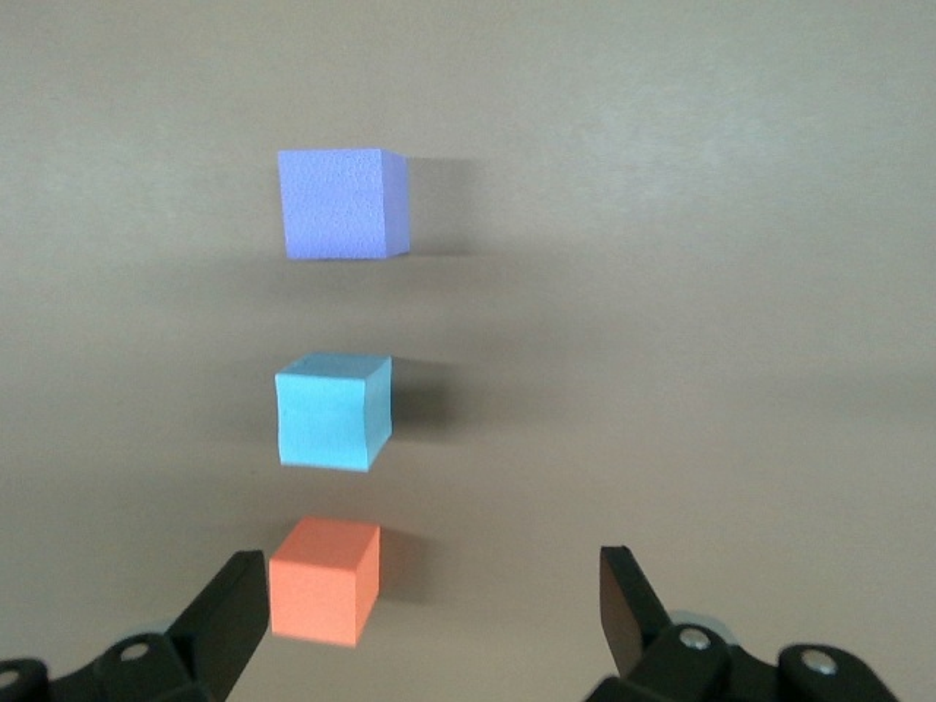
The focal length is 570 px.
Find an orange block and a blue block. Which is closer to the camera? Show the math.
Orange block: pixel (326, 563), depth ≈ 39.1 cm
Blue block: pixel (332, 395), depth ≈ 34.5 cm
Depths: 34.5 < 39.1
Closer: blue block
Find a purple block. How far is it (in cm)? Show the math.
Pixel: (345, 196)
Endpoints: (343, 149), (346, 257)
Size in pixels = √((346 − 343)² + (257 − 149)²) = 108 px
True size ≈ 5.9 cm
Distance = focal length × true size ÷ size in pixels = 570 × 5.9 ÷ 108 = 31.1 cm
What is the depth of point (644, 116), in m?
0.342
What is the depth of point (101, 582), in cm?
48.8
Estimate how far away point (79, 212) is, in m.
0.402
